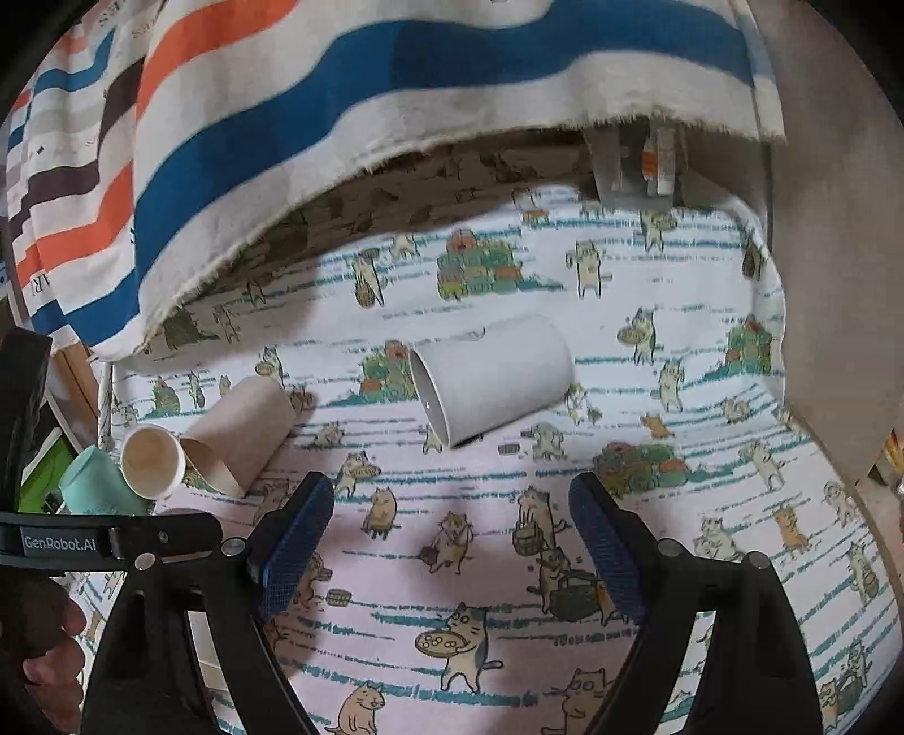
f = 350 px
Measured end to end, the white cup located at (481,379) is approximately 13 cm.
